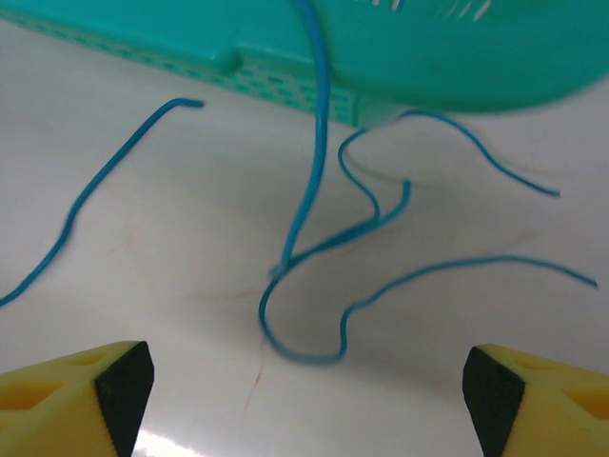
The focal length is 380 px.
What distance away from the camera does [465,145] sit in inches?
6.17

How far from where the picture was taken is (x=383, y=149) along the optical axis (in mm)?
159

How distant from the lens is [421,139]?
6.24 inches

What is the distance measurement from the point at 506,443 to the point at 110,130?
18.4cm

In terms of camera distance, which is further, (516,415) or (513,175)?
(513,175)

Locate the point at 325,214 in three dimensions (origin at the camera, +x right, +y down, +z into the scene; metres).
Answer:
(0.010, -0.006, 0.157)

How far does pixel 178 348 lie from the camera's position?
154mm

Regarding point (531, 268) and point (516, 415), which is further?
point (531, 268)

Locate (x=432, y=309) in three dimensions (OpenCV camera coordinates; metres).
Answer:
(0.052, 0.032, 0.148)

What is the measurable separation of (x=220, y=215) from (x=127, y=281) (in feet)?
0.16

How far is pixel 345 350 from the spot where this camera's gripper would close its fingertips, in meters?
0.06

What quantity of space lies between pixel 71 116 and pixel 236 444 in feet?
0.53

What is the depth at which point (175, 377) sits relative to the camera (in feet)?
0.50

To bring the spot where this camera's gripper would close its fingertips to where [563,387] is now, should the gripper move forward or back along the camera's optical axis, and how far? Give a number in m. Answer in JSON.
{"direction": "back", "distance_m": 0.024}

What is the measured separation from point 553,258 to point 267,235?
115 millimetres

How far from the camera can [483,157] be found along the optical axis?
15.5 centimetres

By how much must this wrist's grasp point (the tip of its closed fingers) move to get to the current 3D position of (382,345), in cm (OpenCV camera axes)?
(3.0, 1.2, 5.4)

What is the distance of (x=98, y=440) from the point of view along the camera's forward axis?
73mm

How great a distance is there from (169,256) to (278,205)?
51 mm

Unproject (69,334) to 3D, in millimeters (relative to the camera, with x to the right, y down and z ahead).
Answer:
(-100, 45, 158)

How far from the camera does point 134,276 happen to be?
0.16m

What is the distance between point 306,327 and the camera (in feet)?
0.49

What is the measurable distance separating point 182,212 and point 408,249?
97 mm

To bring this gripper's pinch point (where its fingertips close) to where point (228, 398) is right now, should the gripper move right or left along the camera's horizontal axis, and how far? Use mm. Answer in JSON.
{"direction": "left", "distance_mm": 31}
